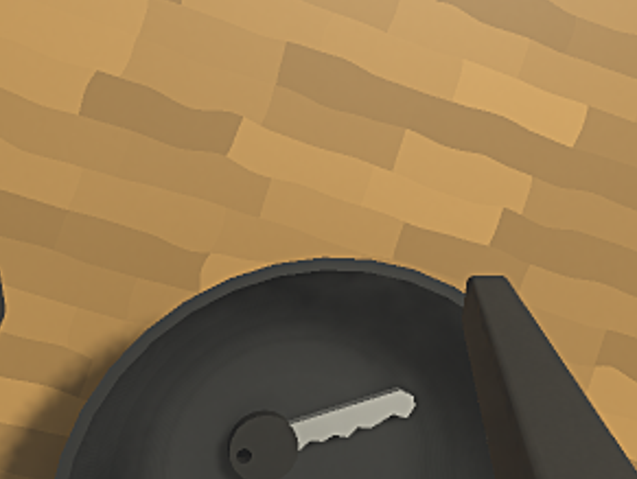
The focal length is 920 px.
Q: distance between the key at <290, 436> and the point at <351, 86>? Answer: Roughly 9.4 cm
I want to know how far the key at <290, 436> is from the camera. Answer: Roughly 24.8 cm
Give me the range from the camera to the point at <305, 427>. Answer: Roughly 24.9 cm
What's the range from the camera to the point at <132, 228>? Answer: Roughly 23.7 cm
